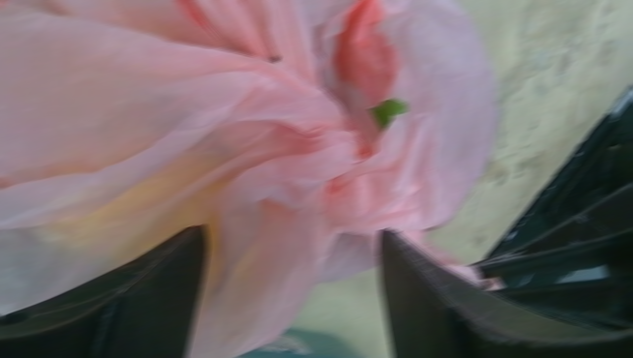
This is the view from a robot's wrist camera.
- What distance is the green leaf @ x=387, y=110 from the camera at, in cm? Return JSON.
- {"value_cm": 16.8}
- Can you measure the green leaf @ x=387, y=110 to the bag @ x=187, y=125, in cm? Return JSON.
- {"value_cm": 7.8}
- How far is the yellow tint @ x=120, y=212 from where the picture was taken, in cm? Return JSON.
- {"value_cm": 14.2}
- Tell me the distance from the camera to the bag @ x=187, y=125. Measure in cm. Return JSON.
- {"value_cm": 13.8}
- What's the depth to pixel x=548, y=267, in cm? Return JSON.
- {"value_cm": 21.8}
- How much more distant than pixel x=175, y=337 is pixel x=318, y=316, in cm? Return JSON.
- {"value_cm": 22.1}
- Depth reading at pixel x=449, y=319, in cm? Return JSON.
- {"value_cm": 7.5}
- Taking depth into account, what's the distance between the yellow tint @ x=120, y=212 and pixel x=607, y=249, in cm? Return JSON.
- {"value_cm": 20.7}
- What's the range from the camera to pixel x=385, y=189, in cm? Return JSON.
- {"value_cm": 16.6}
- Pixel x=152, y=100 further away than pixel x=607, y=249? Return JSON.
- {"value": false}
